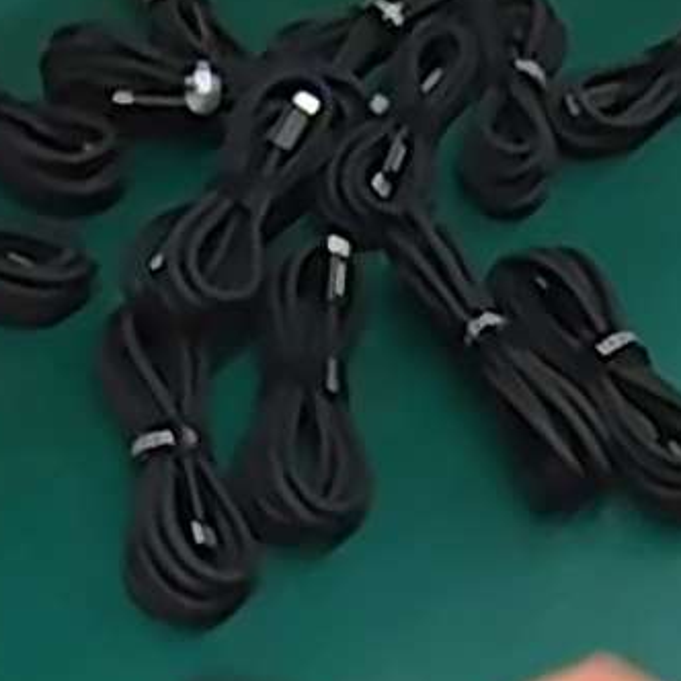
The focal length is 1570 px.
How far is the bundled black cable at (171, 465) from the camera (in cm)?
46.2
